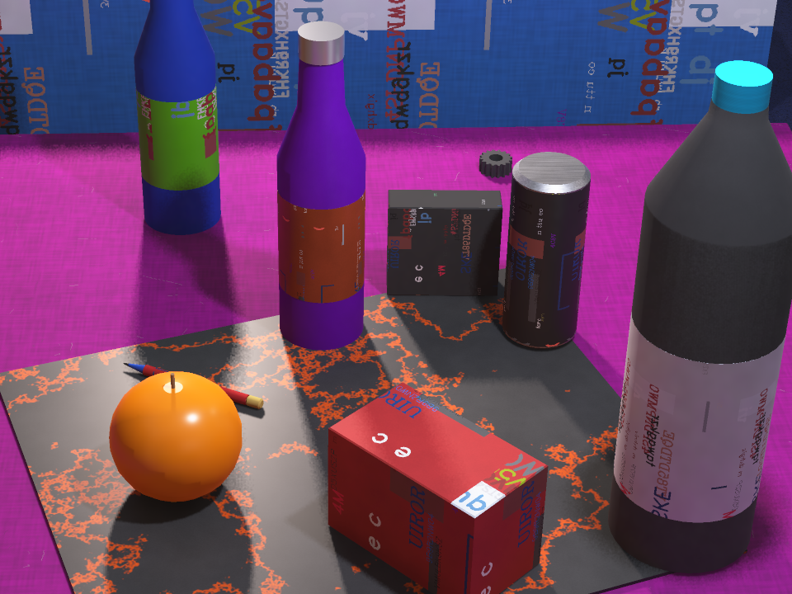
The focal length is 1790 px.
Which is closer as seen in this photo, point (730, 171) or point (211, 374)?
point (730, 171)

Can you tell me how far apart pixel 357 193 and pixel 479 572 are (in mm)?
296

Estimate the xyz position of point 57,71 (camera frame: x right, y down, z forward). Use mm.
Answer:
(-304, -203, 1611)

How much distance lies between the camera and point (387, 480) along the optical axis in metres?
1.042

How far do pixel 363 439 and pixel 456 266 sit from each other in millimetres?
280

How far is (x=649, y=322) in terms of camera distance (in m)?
1.001

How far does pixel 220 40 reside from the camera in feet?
5.266

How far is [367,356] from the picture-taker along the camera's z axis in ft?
4.113

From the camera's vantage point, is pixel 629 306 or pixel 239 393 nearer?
pixel 239 393

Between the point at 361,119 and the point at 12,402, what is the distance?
0.562 m

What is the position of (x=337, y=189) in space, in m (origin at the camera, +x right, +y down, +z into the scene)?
(-0.039, -0.071, 1.189)

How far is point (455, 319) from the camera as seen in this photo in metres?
1.294

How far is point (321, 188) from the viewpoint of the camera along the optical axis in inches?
46.69

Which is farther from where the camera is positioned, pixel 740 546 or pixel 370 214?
pixel 370 214

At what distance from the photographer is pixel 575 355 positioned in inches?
49.63

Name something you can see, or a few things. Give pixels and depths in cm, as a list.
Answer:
- bottle (321, 202): 119.2 cm

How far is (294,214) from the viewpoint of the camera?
1.203 m

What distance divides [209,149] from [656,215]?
487mm
